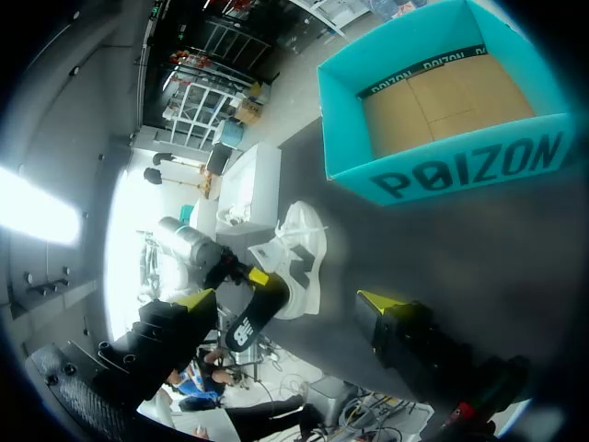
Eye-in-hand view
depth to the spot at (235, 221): 73.8 cm.
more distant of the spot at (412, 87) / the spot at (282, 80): The spot at (282, 80).
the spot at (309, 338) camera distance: 43.3 cm.
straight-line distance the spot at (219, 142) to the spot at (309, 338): 166.1 cm.
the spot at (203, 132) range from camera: 421.6 cm.
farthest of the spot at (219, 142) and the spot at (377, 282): The spot at (219, 142).
